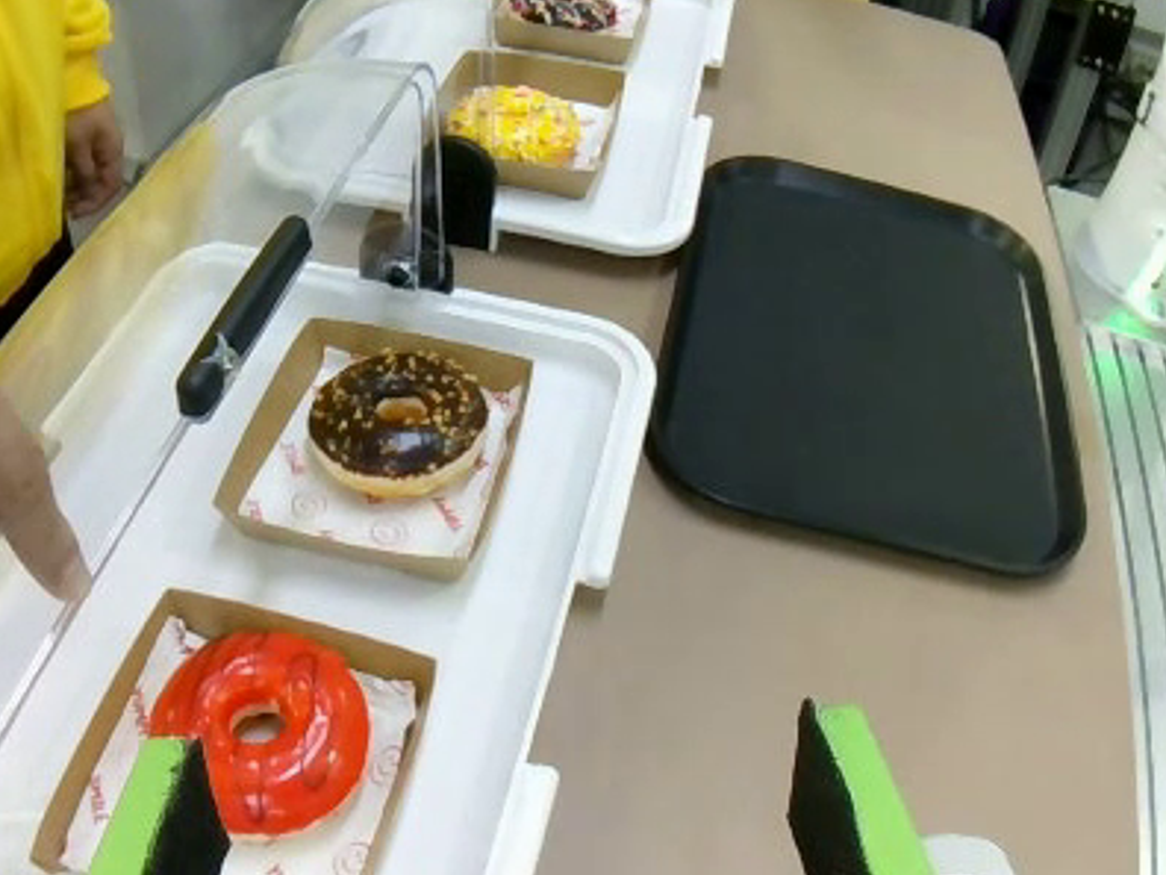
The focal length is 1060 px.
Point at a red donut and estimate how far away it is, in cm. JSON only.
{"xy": [281, 785], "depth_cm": 40.6}
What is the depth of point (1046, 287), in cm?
68.0
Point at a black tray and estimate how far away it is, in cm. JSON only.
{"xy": [864, 372], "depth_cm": 62.1}
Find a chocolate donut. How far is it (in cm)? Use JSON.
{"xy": [398, 425], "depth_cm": 54.3}
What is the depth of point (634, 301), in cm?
65.8
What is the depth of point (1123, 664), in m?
0.487
